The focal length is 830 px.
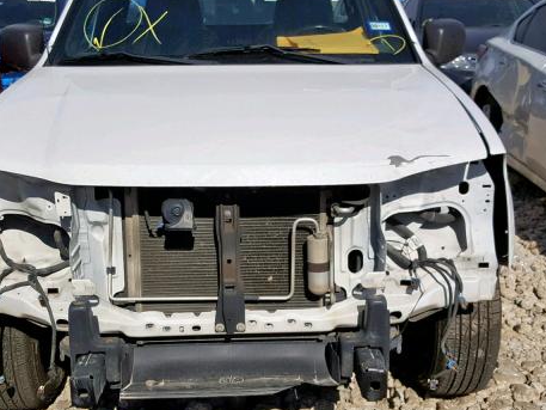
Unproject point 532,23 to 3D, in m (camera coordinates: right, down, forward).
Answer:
(2.02, -1.41, 6.38)

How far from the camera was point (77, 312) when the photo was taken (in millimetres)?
2847

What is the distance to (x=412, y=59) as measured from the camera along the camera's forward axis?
409 centimetres

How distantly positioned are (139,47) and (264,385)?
77.7 inches

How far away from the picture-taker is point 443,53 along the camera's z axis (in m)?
4.45

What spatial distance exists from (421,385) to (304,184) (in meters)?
1.42

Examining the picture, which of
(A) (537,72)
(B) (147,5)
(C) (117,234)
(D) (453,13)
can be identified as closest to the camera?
(C) (117,234)

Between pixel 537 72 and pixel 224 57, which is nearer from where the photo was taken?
pixel 224 57

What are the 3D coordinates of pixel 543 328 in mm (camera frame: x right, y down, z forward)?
(1436, 654, 4378)

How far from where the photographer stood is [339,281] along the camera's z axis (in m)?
2.99

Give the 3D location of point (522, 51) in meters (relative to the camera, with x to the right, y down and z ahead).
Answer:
(1.89, -1.16, 6.21)

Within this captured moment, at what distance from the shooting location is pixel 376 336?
9.50ft

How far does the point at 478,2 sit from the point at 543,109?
18.1 ft

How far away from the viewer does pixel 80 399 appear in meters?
2.87

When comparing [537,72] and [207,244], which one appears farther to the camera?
[537,72]

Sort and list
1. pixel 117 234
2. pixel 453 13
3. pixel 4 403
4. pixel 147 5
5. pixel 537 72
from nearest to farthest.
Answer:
pixel 117 234
pixel 4 403
pixel 147 5
pixel 537 72
pixel 453 13

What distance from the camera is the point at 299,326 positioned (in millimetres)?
2949

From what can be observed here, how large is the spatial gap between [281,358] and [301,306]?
20cm

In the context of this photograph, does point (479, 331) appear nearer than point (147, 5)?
Yes

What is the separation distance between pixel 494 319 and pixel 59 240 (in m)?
1.73

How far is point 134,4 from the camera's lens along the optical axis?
429 centimetres

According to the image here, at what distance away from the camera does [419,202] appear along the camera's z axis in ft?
9.76

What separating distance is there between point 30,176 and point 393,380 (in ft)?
6.45
